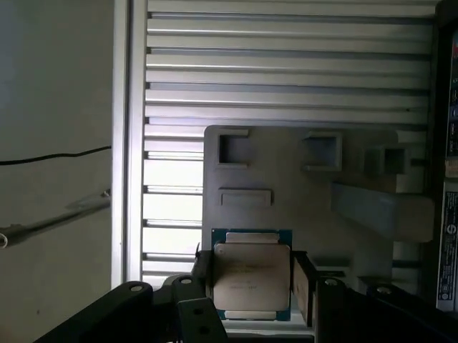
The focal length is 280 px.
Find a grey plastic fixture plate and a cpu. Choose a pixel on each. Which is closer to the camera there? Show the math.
Grey plastic fixture plate: at (286, 194), depth ≈ 31.7 cm
Cpu: at (250, 274), depth ≈ 15.6 cm
Depths: 15.6 < 31.7
Closer: cpu
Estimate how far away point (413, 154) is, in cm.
32.0
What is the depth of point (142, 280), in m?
0.336
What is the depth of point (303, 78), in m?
0.319
